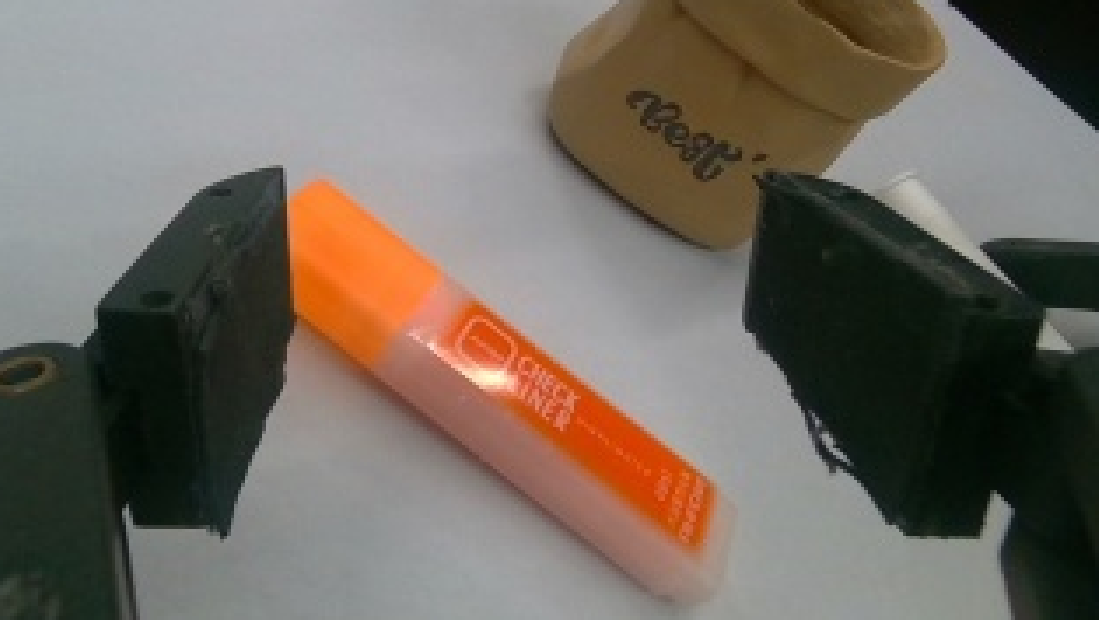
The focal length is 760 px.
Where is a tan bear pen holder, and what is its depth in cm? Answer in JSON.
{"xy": [729, 75], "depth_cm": 19.4}
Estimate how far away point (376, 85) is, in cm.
22.5
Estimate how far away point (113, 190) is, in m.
0.17
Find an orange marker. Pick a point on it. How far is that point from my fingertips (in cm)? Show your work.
Where the fingertips would meet: pixel (511, 223), depth ≈ 11.2 cm
Orange marker: pixel (477, 376), depth ≈ 15.1 cm
Ahead = object depth - fingertip depth = 15.1 - 11.2 = 3.9 cm
Right of the fingertips ≈ -0.3 cm
Down from the fingertips ≈ 3.1 cm
Distance = √(ahead² + right² + down²) = √(3.9² + (-0.3)² + 3.1²) = 5.0 cm
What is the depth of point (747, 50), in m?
0.19
